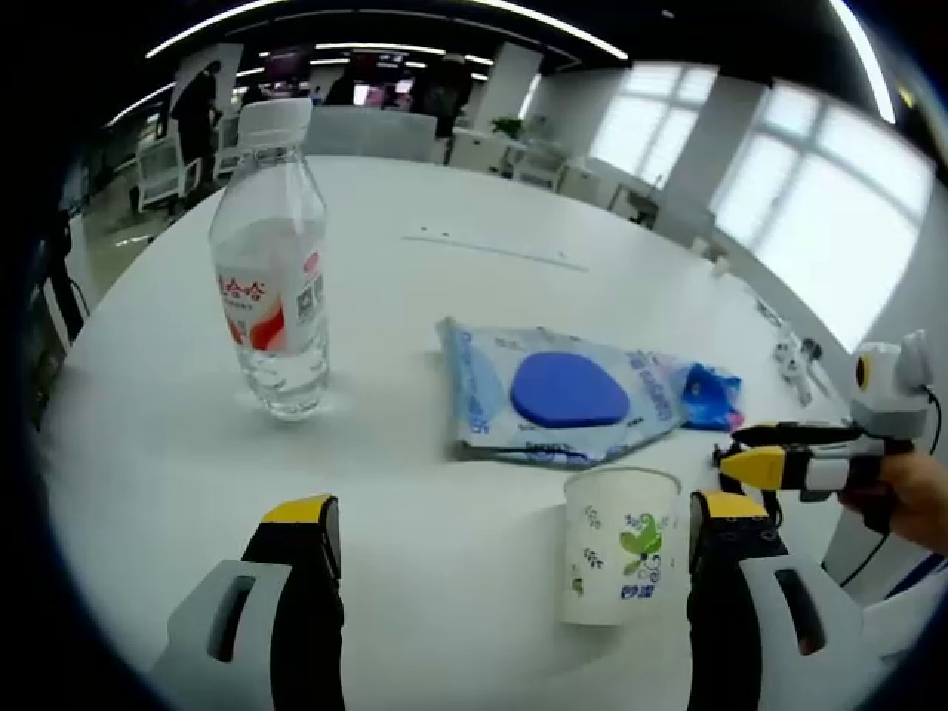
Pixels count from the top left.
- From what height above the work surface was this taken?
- 0.175 meters
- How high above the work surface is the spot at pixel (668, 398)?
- 0.020 meters
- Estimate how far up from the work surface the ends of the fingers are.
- 0.057 meters
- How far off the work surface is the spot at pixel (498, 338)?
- 0.016 meters
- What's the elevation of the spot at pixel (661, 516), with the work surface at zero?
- 0.063 meters
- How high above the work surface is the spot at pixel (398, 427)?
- 0.000 meters
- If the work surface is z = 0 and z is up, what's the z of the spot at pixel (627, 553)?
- 0.054 meters
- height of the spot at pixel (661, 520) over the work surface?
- 0.062 meters
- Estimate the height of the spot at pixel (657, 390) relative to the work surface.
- 0.020 meters
